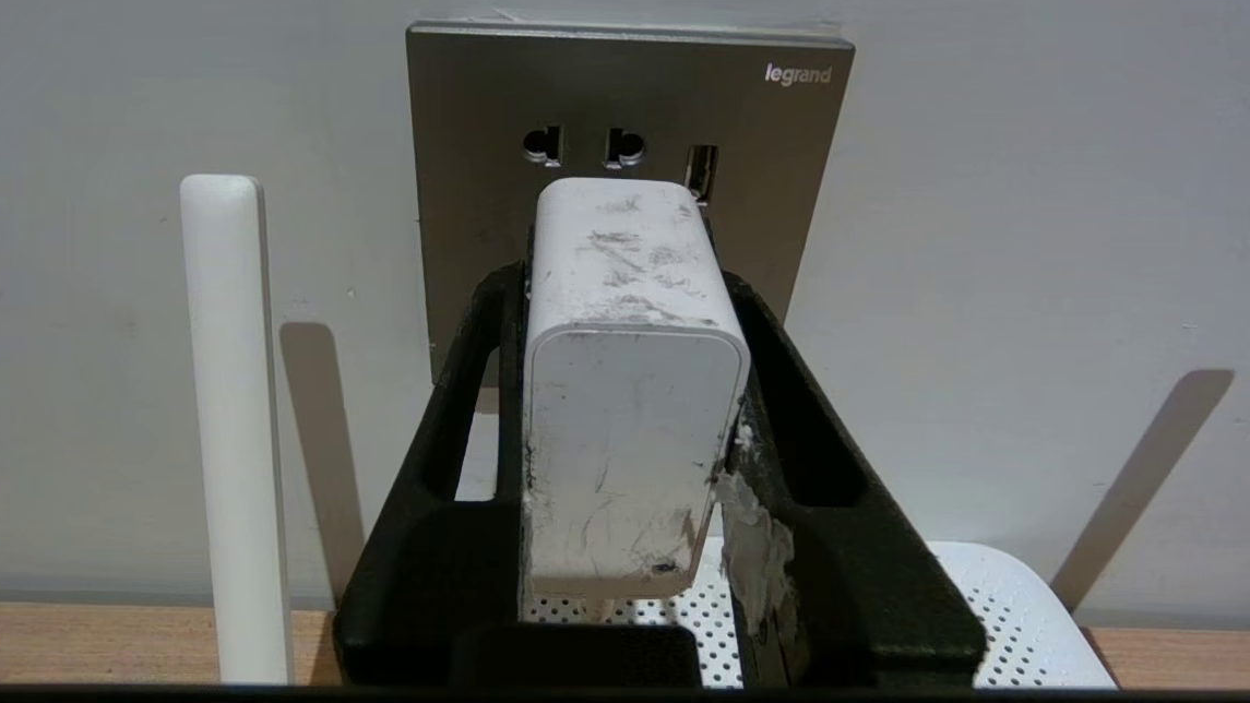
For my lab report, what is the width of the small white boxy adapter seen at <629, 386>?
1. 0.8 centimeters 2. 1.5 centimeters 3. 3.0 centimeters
3
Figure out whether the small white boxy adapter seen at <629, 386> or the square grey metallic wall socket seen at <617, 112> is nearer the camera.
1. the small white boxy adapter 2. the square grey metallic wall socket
1
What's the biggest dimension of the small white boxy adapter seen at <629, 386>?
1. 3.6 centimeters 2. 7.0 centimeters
2
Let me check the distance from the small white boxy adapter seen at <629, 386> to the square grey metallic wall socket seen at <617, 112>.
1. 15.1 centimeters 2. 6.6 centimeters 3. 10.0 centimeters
2
